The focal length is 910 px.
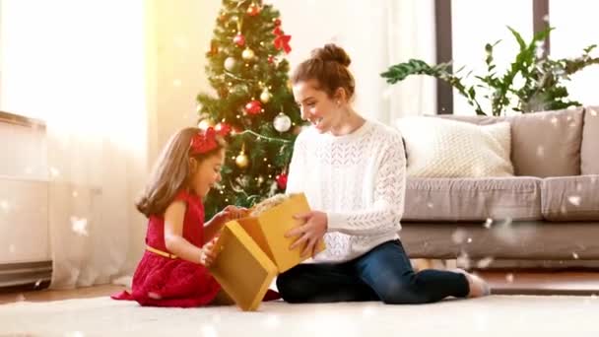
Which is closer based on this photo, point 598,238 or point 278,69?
point 598,238

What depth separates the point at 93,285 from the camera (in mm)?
3600

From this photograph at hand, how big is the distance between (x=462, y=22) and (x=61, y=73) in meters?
2.30

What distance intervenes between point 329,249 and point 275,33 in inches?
70.6

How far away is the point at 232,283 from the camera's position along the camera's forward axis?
2072 millimetres

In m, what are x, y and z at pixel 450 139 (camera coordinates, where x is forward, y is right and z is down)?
(3.59, 0.60, -0.11)

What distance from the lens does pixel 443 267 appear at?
3479 millimetres

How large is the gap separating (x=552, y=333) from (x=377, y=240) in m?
0.79

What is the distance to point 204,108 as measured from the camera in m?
3.91

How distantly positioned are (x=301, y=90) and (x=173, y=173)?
380 millimetres

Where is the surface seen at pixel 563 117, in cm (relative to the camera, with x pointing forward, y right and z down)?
(377, 109, -21)

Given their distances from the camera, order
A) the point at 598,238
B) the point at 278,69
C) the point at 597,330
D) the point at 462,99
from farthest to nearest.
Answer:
the point at 462,99
the point at 278,69
the point at 598,238
the point at 597,330

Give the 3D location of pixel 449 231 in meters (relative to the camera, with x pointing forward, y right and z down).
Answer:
(3.29, 0.54, 0.23)

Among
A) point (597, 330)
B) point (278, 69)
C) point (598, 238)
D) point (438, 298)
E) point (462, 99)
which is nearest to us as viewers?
point (597, 330)

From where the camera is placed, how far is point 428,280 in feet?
7.18

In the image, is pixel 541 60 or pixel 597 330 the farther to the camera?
pixel 541 60

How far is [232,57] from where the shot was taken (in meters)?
3.90

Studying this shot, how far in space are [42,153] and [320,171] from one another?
177 centimetres

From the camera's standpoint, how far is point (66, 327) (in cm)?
175

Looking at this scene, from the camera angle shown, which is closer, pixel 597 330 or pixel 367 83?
pixel 597 330

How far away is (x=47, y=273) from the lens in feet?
11.6

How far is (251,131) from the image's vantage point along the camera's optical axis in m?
3.85

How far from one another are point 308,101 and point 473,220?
1.25 meters
